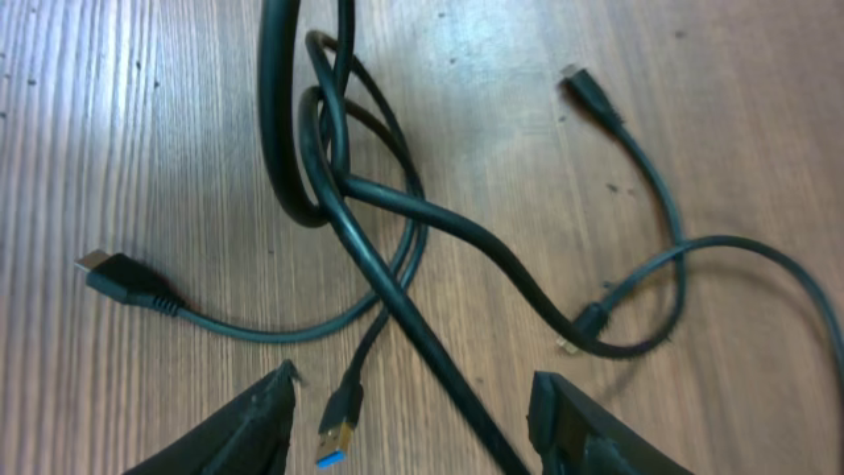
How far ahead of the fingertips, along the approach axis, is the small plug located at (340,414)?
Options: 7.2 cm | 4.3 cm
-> 7.2 cm
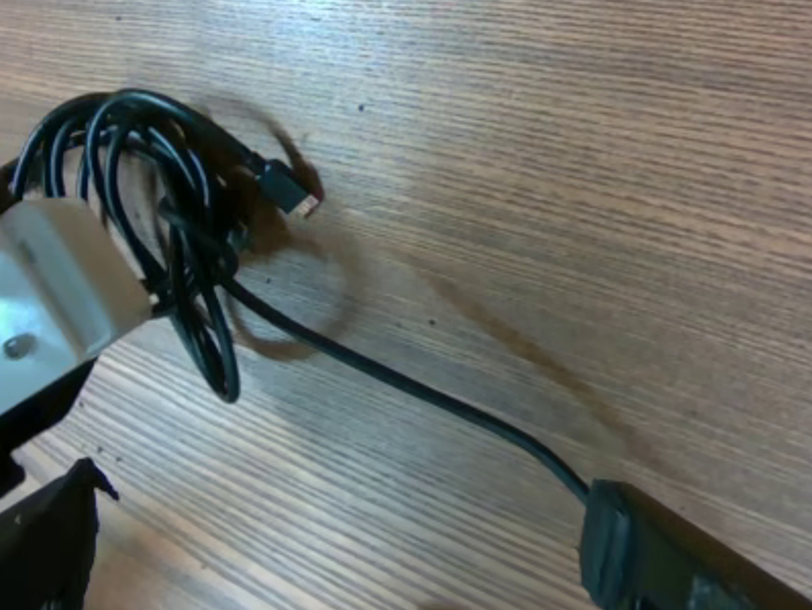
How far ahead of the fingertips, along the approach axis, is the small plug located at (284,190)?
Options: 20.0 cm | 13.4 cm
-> 20.0 cm
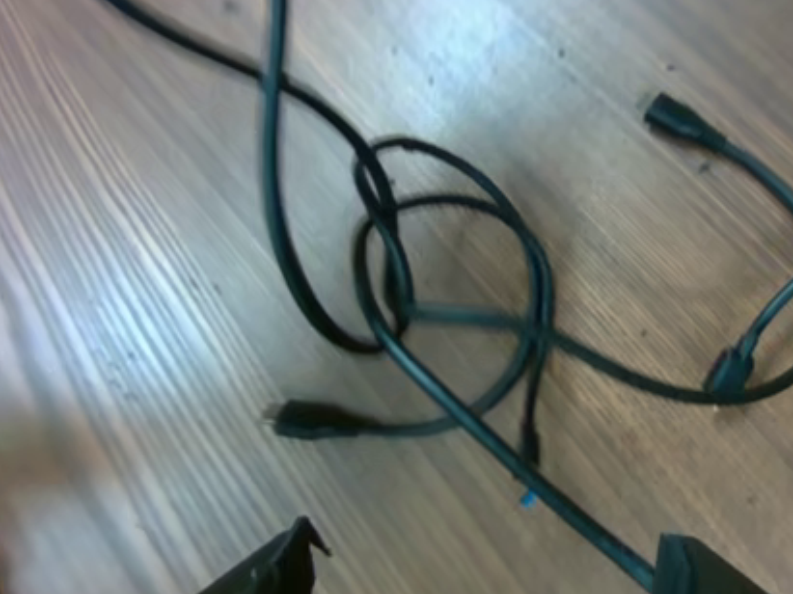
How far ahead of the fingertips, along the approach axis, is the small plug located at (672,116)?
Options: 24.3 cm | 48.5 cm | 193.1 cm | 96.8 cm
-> 24.3 cm
